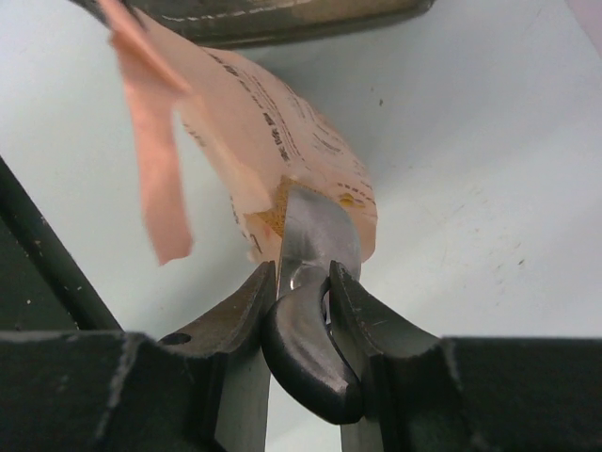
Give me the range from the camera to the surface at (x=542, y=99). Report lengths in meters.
0.468
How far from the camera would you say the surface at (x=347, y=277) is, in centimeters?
12.3
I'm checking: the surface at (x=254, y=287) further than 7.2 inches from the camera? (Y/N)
N.
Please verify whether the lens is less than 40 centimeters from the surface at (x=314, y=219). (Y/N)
Y.
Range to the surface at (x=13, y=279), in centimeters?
44.6
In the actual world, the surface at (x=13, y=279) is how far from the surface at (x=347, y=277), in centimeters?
49.5
